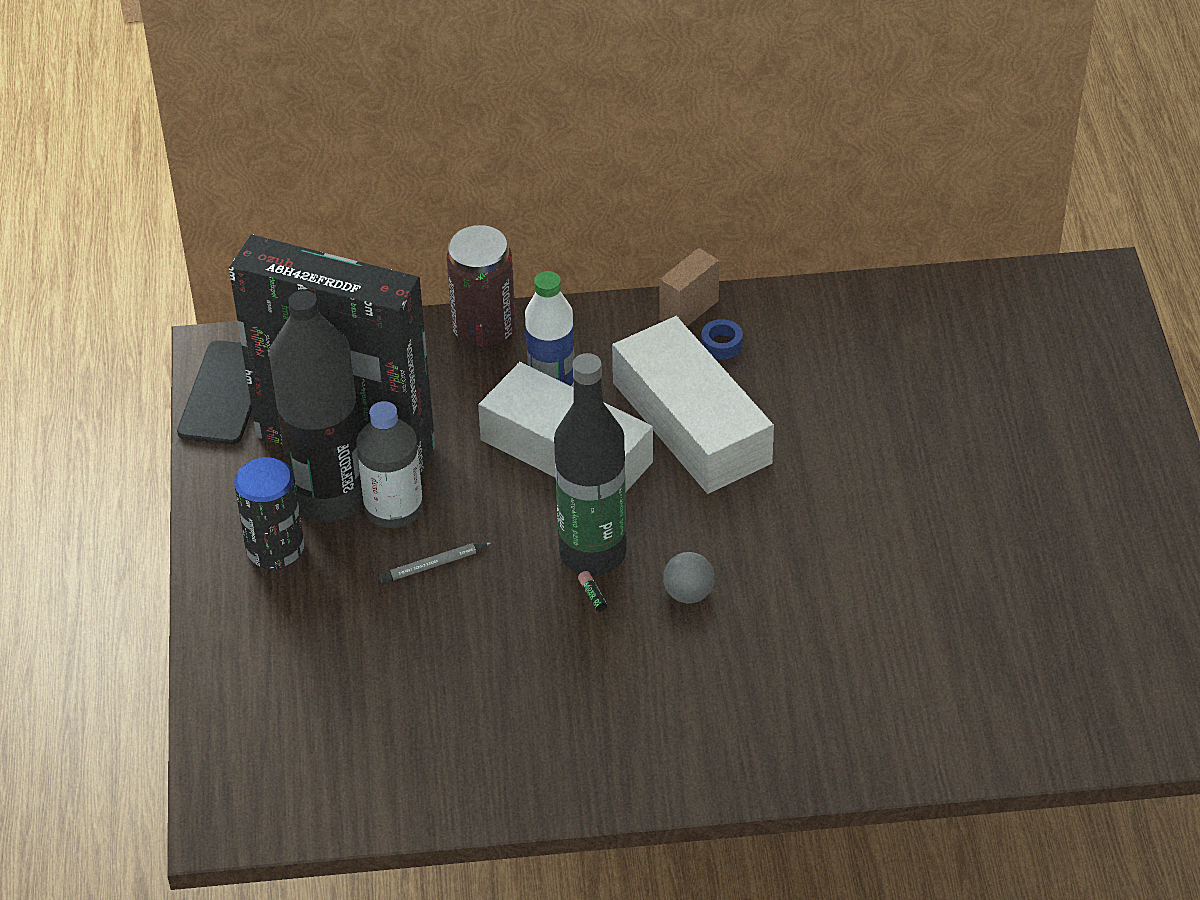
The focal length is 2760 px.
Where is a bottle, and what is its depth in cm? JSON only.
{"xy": [317, 411], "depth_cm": 301.3}
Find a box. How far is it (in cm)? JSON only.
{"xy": [692, 404], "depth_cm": 316.9}
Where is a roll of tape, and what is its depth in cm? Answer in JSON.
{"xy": [723, 330], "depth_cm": 333.1}
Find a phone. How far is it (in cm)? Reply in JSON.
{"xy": [218, 397], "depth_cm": 327.2}
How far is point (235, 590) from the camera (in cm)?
308.2
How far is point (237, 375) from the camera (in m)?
3.30
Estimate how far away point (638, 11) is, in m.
3.50
